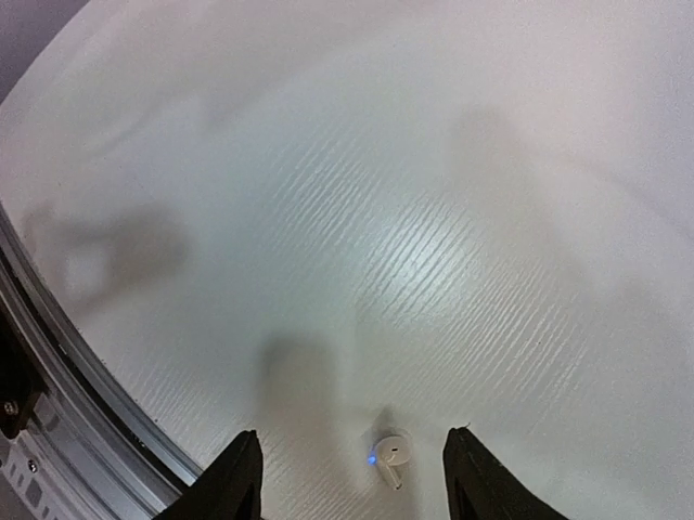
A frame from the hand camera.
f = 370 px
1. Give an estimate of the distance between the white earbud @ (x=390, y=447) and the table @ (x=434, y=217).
The distance of the white earbud @ (x=390, y=447) from the table @ (x=434, y=217) is about 12.3 centimetres.
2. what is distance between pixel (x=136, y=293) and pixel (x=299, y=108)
The distance from pixel (x=136, y=293) to pixel (x=299, y=108) is 14.5 centimetres.
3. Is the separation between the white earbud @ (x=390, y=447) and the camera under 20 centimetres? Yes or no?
Yes
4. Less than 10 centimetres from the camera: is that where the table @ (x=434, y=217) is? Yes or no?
No
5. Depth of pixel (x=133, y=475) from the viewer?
The camera sees pixel (x=133, y=475) at a depth of 17.3 centimetres.
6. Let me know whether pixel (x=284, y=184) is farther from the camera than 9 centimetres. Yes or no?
Yes
